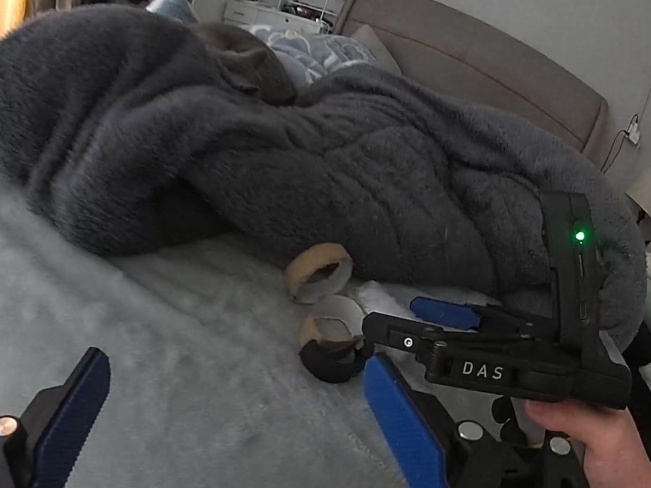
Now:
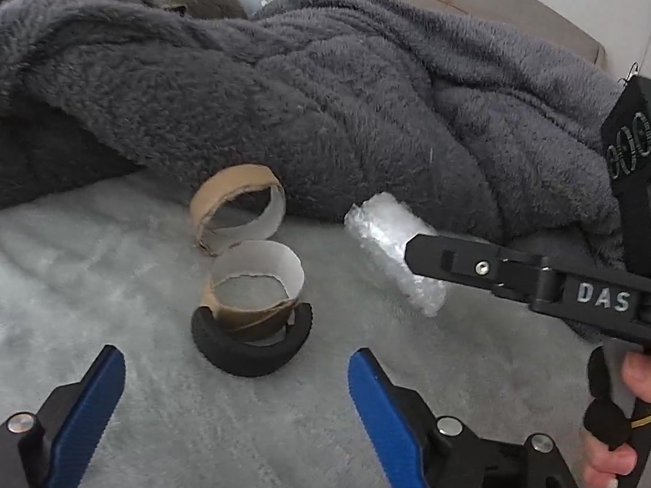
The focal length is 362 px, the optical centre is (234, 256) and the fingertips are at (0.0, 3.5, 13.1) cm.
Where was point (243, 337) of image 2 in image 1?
[333, 357]
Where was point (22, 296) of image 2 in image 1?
[180, 327]
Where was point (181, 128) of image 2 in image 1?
[292, 217]
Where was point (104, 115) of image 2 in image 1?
[242, 202]
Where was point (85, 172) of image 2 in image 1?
[198, 232]
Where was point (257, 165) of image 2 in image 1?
[335, 243]
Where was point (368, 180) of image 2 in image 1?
[402, 253]
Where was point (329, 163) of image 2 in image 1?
[378, 241]
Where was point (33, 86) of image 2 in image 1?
[187, 171]
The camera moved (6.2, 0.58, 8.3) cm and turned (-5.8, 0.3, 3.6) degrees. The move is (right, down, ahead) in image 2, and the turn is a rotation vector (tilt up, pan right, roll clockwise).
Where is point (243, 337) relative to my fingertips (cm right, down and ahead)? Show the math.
Same point in image 1: (333, 357)
Lens distortion: too large to triangulate
Estimated depth ≈ 14.6 cm
Right of the camera = (x - centre x) * depth / focal length = (243 - 234) * 14.6 / 362 = 0.4 cm
Down from the camera = (y - centre y) * depth / focal length = (337 - 256) * 14.6 / 362 = 3.3 cm
Offset = (right, down, depth) - fingertips = (0.4, 3.3, 14.6) - (0.0, 3.5, 13.1) = (0.4, -0.2, 1.5) cm
Would closing now pinch that exact spot? no
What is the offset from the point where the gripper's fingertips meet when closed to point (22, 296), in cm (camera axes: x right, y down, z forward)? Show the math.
Same point in image 1: (180, 327)
Lens distortion: too large to triangulate
Estimated depth ≈ 14.0 cm
Right of the camera ≈ -9.5 cm
Down from the camera ≈ 1.8 cm
Offset = (right, down, depth) - fingertips = (-9.5, 1.8, 14.0) - (0.0, 3.5, 13.1) = (-9.5, -1.7, 0.9) cm
Would closing now pinch that exact spot? no
